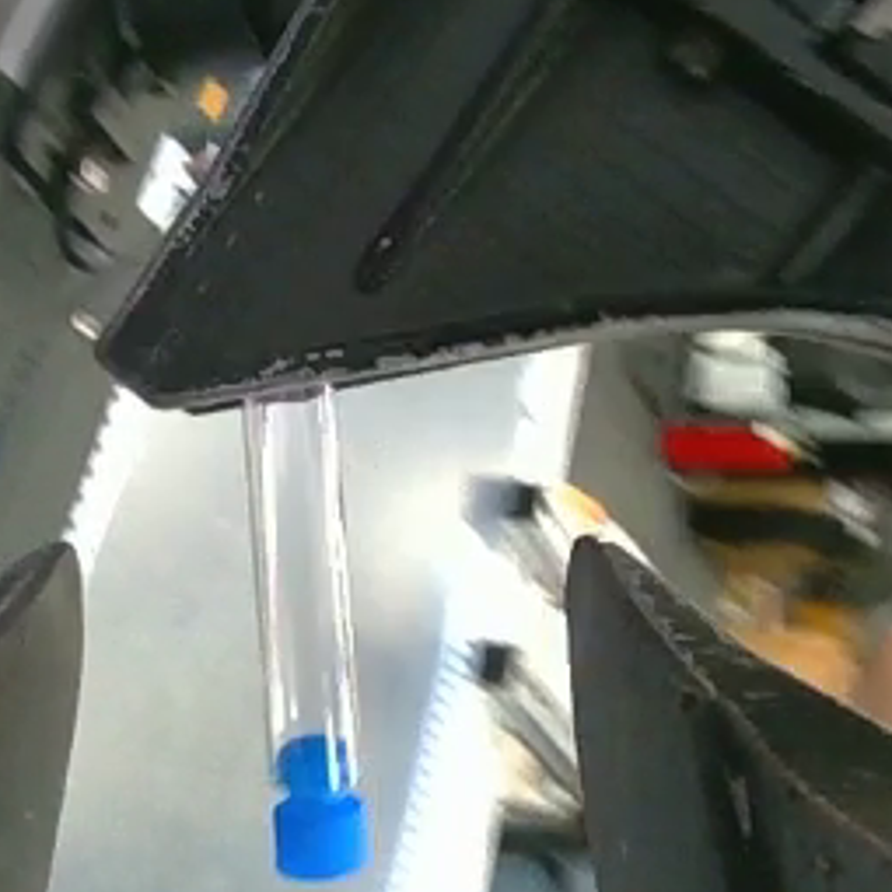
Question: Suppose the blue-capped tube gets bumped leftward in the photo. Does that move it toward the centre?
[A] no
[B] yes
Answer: A

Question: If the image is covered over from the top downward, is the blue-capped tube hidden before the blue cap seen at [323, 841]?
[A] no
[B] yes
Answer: B

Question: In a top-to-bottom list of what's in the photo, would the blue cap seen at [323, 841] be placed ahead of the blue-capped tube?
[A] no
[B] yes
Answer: A

